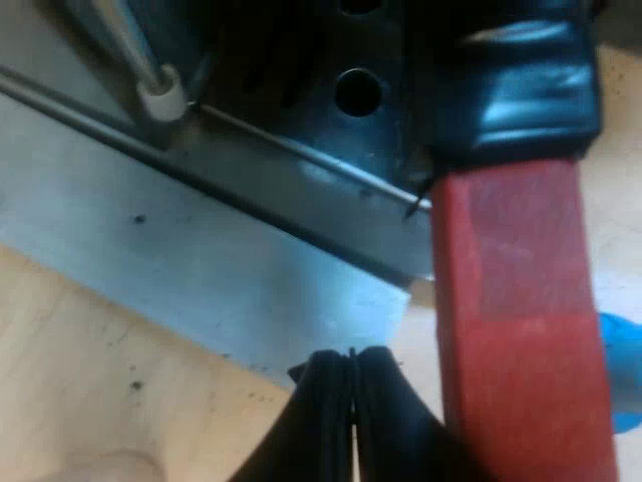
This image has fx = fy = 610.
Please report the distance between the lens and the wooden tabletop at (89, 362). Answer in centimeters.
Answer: 27.1 centimeters
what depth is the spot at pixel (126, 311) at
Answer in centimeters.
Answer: 27.5 centimeters
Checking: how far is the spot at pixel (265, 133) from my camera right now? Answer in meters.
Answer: 0.228 meters
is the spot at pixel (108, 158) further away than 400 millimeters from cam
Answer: No
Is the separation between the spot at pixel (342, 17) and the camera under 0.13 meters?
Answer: No
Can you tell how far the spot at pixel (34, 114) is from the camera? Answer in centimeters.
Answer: 23.6 centimeters
